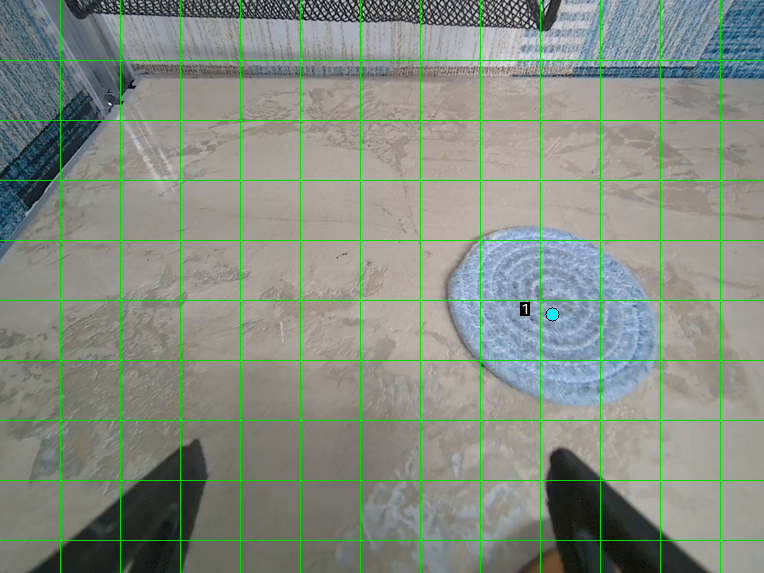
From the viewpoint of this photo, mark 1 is 19.1 centimetres away.
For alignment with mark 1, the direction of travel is right.
